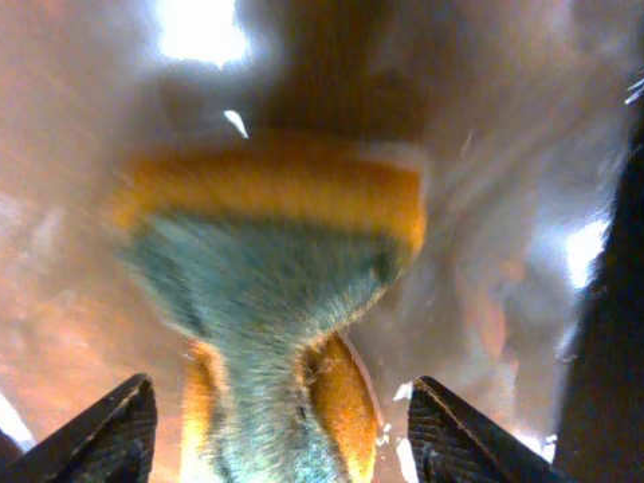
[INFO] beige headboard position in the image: beige headboard not found
